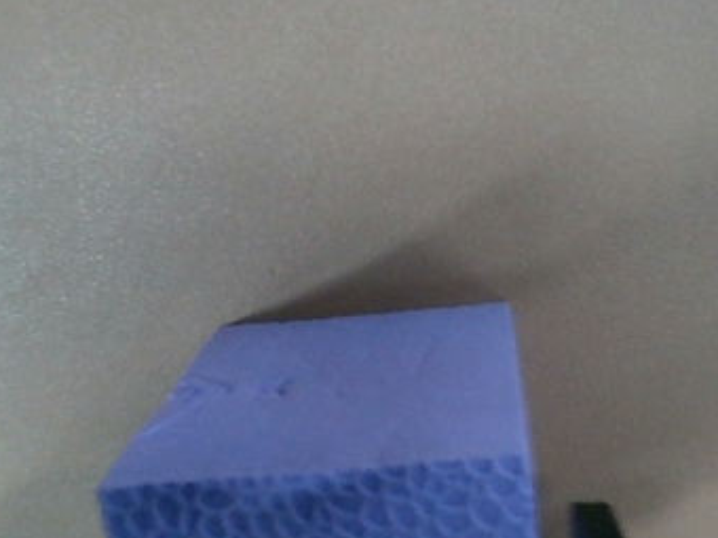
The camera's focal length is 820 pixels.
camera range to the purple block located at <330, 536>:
111 mm
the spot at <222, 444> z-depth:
120 mm
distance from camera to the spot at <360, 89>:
152 mm
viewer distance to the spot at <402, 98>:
152 mm
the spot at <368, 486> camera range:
109 mm
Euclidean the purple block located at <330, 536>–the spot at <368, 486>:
9 mm
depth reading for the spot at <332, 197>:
159 mm
